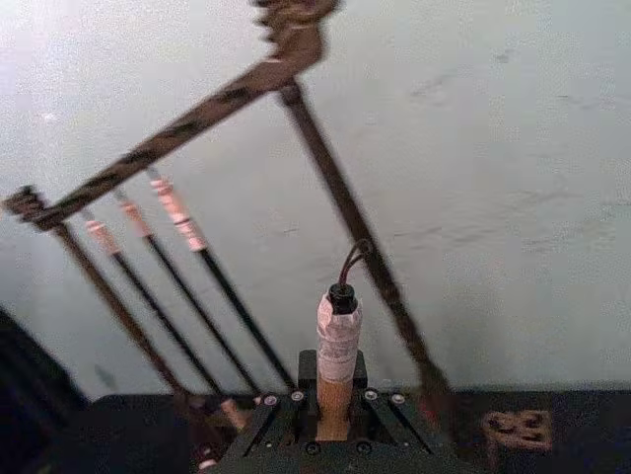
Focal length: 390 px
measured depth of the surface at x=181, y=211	24.0 centimeters.
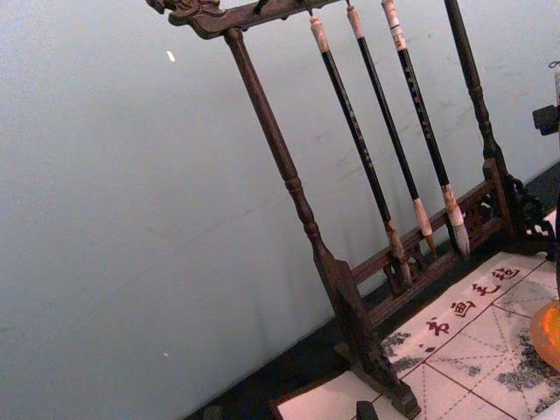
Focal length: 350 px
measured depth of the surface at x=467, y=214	32.0 centimeters.
